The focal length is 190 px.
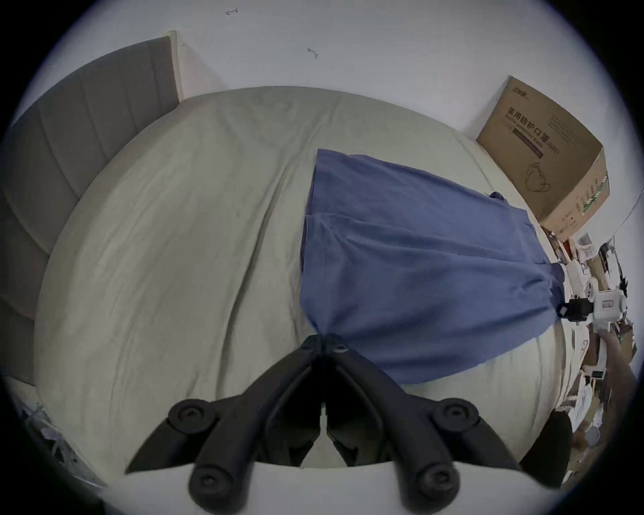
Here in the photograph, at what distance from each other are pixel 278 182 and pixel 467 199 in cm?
35.4

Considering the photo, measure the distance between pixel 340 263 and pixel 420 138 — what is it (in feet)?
1.60

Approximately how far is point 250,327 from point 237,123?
0.42m

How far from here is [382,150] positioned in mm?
329

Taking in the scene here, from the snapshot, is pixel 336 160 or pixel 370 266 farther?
pixel 336 160

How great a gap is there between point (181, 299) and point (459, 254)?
32.5cm

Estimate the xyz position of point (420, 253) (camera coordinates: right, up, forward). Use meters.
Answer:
(0.112, 0.005, 0.201)

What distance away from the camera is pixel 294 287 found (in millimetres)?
171

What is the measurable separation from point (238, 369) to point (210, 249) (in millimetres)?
120

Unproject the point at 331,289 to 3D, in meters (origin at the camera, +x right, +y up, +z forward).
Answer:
(0.008, -0.027, 0.168)

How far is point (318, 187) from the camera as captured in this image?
0.789 ft

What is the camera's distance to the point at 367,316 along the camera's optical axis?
0.16 m

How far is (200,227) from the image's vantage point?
18.9 cm

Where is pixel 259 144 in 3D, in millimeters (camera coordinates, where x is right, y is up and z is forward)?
(-111, 201, 285)

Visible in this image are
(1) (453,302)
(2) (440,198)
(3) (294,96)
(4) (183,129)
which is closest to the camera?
(1) (453,302)

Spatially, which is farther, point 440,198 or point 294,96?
point 294,96

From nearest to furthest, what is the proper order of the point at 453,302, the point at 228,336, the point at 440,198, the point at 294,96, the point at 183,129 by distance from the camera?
the point at 228,336, the point at 453,302, the point at 440,198, the point at 183,129, the point at 294,96

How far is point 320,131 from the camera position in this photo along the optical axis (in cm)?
33.5

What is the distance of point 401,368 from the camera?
141 mm

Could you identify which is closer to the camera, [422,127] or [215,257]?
[215,257]

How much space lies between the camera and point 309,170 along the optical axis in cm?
25.9

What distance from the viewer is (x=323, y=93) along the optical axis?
0.54 m

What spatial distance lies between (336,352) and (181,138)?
490mm
